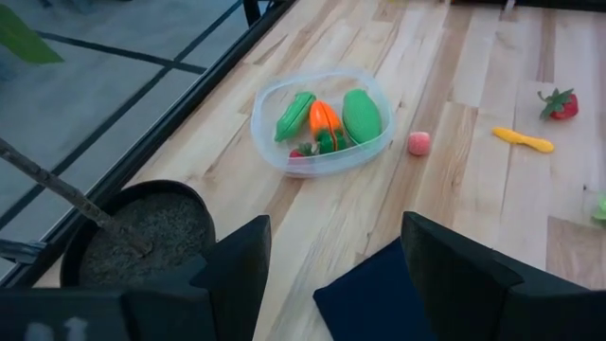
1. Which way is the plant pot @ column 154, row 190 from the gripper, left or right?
Confirmed: left.
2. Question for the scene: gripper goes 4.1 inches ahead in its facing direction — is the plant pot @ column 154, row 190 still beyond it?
yes
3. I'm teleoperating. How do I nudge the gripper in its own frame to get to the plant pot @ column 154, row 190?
It's 6.1 inches to the left, 2.3 inches down and 6.7 inches forward.
